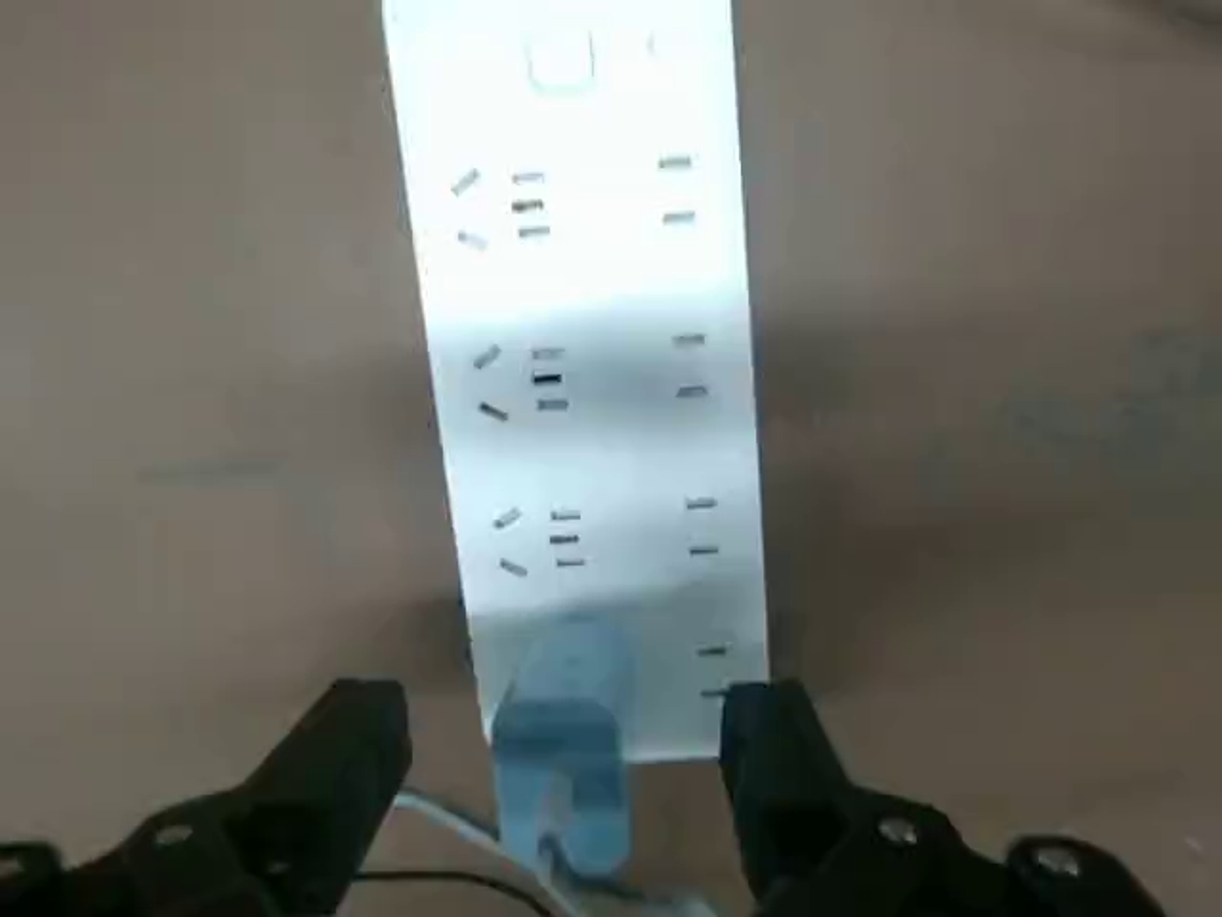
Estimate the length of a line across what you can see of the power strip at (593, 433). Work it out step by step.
Actual span ~ 8.0 cm
Edges: (442, 443), (756, 424)
Span in the image = sqrt((756 - 442)**2 + (443 - 424)**2) = 315 px
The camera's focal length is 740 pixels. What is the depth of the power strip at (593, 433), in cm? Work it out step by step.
Depth = focal length * actual span / span in the image = 740 * 8.0 / 315 = 18.8 cm
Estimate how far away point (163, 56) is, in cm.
18.7
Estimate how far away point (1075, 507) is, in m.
0.214
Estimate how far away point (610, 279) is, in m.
0.181
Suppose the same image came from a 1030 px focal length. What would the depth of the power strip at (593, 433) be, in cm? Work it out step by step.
Depth = focal length * actual span / span in the image = 1030 * 8.0 / 315 = 26.2 cm
